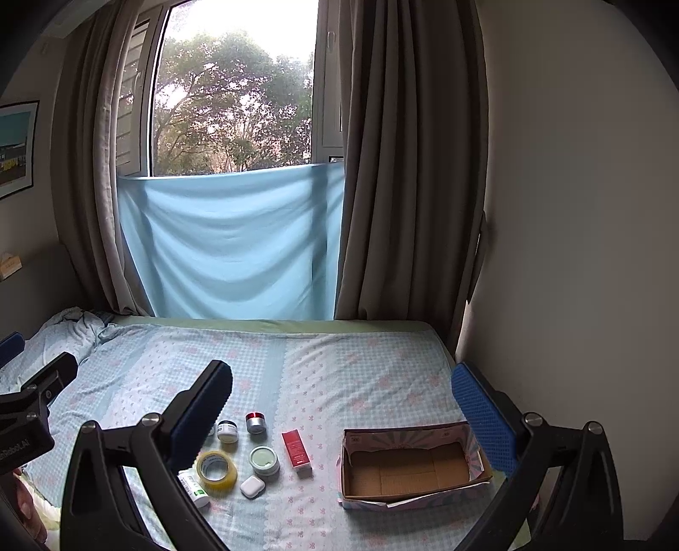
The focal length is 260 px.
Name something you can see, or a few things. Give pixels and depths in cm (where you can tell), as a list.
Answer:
- wall (573, 254)
- empty cardboard box (409, 466): 51.2 cm
- red-topped jar (255, 422): 59.2 cm
- tape roll (216, 470): 47.7 cm
- red box (297, 451): 53.1 cm
- white earbud case (253, 486): 45.0 cm

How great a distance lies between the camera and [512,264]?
0.739 metres

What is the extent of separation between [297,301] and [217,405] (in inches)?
47.81

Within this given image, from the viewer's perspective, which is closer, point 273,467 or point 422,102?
point 273,467

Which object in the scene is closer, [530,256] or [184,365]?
[530,256]

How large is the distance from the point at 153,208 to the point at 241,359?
88.9 cm

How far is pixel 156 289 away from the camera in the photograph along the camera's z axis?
118.9cm

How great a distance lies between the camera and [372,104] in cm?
75.6

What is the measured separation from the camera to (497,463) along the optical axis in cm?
6.5

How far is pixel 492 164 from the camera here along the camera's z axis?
78.7 cm

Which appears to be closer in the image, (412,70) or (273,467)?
(273,467)

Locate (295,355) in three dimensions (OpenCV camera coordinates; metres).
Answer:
(-0.154, 0.234, 0.882)

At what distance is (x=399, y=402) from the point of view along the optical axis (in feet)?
2.314

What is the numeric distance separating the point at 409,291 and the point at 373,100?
790mm

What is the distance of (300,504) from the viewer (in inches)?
16.95

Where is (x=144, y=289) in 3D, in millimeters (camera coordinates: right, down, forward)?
(-1079, 7, 1142)

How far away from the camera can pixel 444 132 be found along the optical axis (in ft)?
2.640

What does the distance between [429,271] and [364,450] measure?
2.504ft
